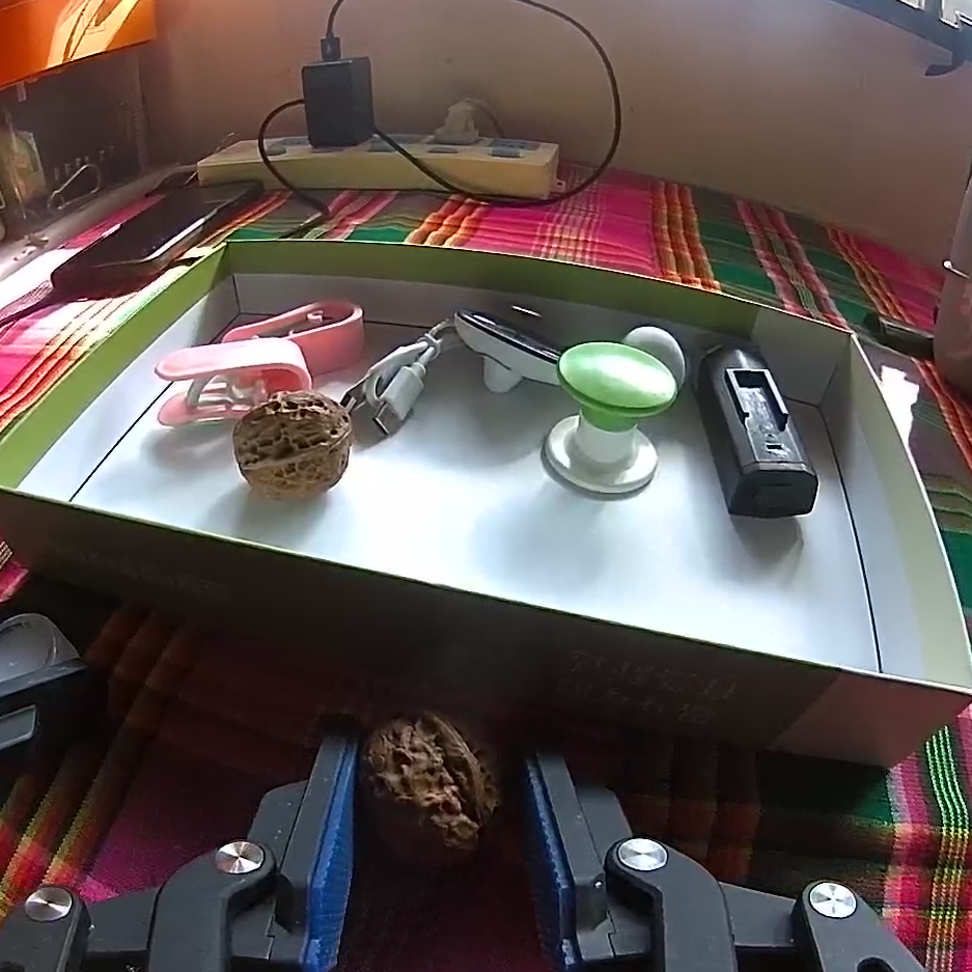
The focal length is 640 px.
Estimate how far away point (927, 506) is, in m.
0.12
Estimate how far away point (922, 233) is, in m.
0.35
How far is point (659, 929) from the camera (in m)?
0.06
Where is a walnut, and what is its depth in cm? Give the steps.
Pixel: (432, 794)
Edges: (369, 812), (489, 764)
Apparent size = sqrt((489 - 369)^2 + (812 - 764)^2) = 129 px
Actual size: about 2.2 cm
Distance = focal length * actual size / apparent size = 640 * 2.2 / 129 = 10.9 cm
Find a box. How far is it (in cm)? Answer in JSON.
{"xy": [644, 648], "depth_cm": 10.7}
